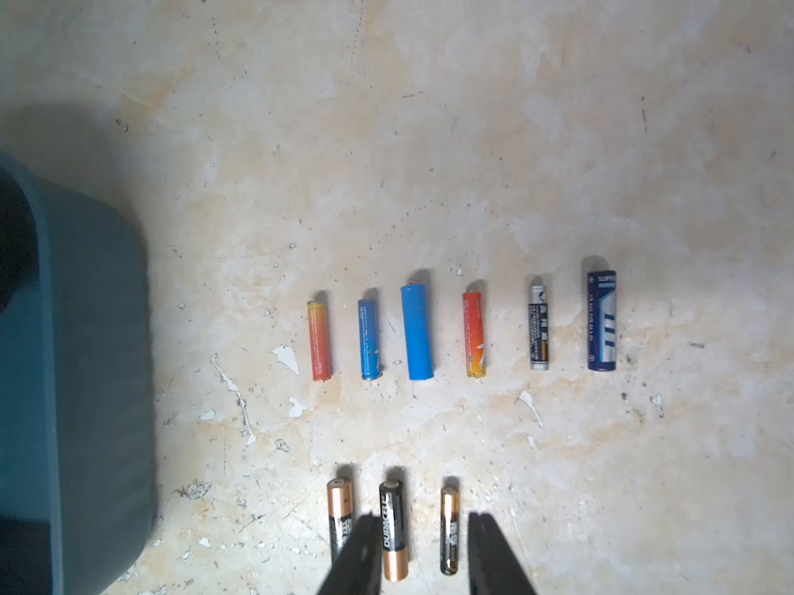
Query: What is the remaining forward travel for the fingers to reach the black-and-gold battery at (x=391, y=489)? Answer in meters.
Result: About 0.085 m along the axis.
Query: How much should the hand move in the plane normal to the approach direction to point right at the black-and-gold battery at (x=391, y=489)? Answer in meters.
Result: The gripper should go 0.010 m left and 0.080 m down.
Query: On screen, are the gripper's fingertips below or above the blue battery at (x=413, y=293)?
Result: In the photo, the gripper's fingertips are below the blue battery at (x=413, y=293).
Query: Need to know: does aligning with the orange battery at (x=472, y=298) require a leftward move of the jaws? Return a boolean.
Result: False
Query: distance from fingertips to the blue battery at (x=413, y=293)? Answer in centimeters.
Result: roughly 12.5 cm
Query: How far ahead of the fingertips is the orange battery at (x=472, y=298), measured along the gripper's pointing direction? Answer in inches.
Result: About 4.8 in.
